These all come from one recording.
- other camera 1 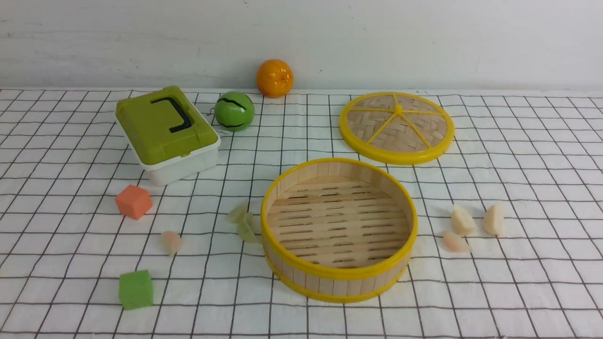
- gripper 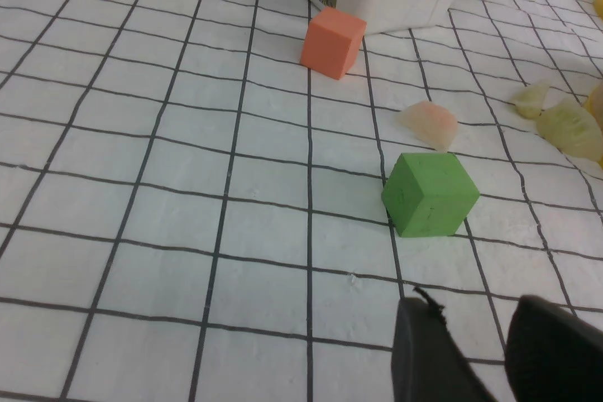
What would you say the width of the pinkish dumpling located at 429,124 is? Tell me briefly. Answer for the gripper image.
About 2.8 cm.
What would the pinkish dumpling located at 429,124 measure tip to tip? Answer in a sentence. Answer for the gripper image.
It measures roughly 4.2 cm.
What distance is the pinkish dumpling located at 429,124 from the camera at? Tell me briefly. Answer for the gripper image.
Approximately 36.6 cm.
